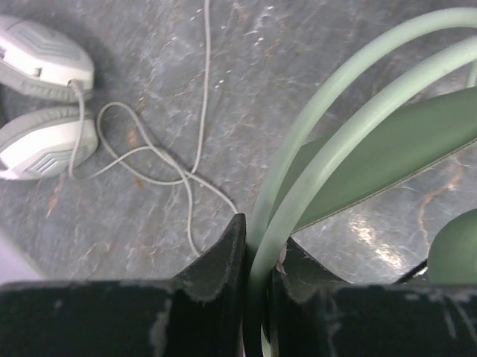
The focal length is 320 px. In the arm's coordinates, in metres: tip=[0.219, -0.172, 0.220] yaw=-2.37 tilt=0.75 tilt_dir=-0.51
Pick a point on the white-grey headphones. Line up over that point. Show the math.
White-grey headphones: at (9, 51)
Spot straight below the gripper: (308, 163)
Gap right in the picture: about -0.267 m
Gap up in the picture: about 0.112 m
Picture right, in the arm's axes = (cos(yaw), sin(yaw)) = (cos(-2.37), sin(-2.37)) = (-0.717, -0.697)
Picture up, in the arm's axes = (-sin(yaw), cos(yaw)) = (0.697, -0.717)
Move = gap right * picture right + gap up * picture up = -0.267 * (-0.717, -0.697) + 0.112 * (0.697, -0.717) = (0.270, 0.106) m
Goal = tip + move = (0.219, -0.172) + (0.270, 0.106) = (0.489, -0.066) m
Length of the move = sqrt(0.270^2 + 0.106^2) = 0.290 m
Lined up before moving (within 0.02 m)? 0.290 >= 0.02, so no
